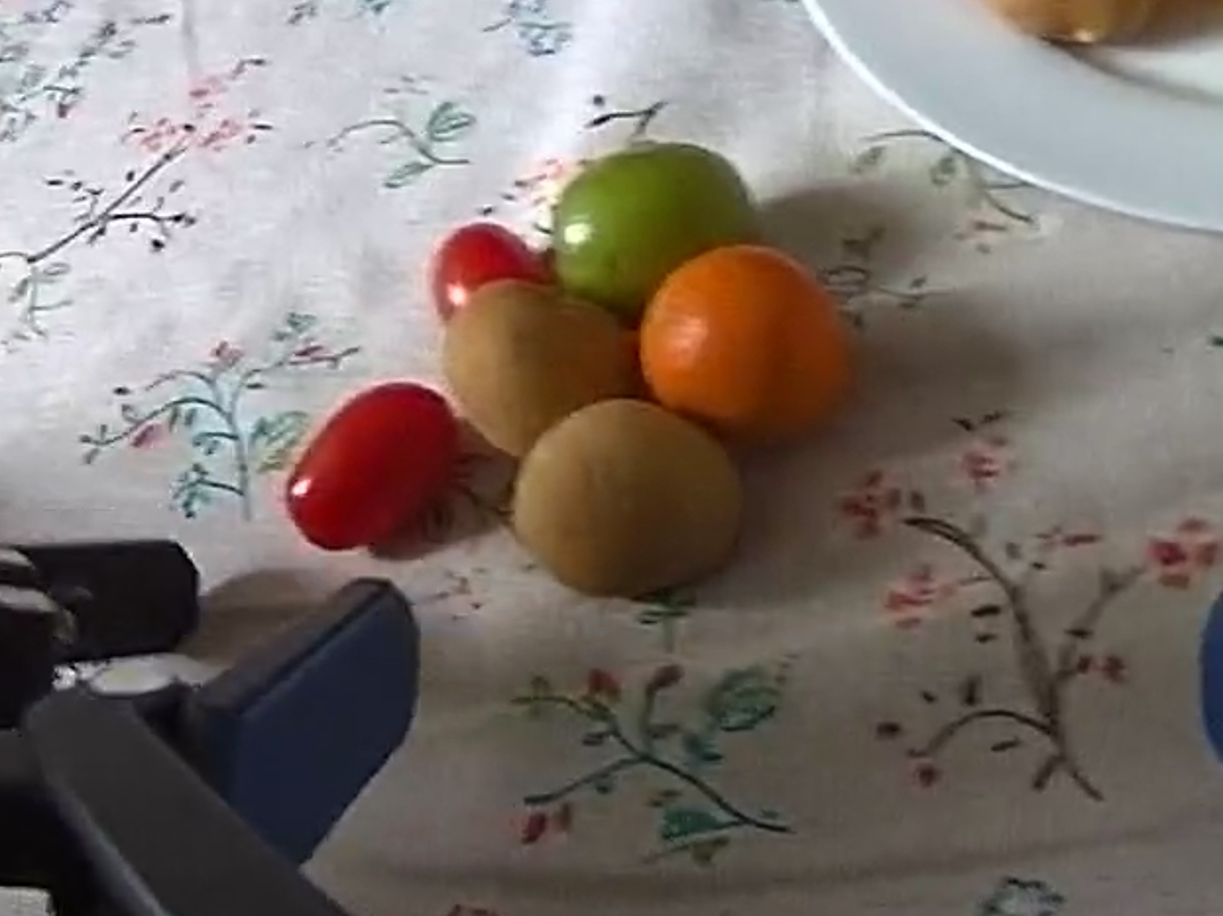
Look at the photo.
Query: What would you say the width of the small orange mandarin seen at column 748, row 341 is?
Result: 0.031 m
